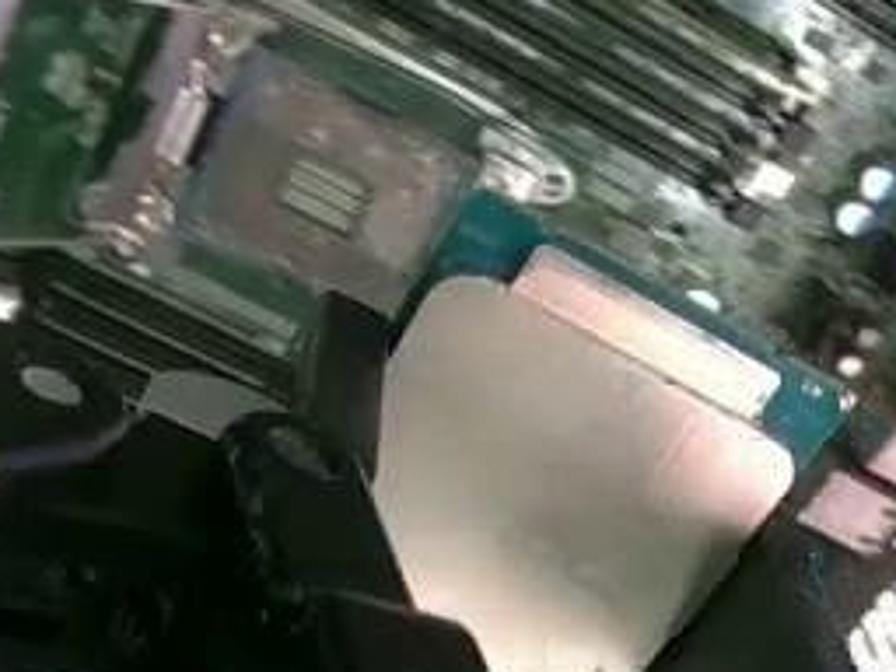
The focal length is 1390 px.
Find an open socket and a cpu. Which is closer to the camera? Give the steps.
Open socket: pixel (278, 169), depth ≈ 32.9 cm
Cpu: pixel (579, 484), depth ≈ 14.2 cm
Depths: 14.2 < 32.9
Closer to the camera: cpu
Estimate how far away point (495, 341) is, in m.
0.13
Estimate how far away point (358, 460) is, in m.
0.12
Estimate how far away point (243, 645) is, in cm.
9.6
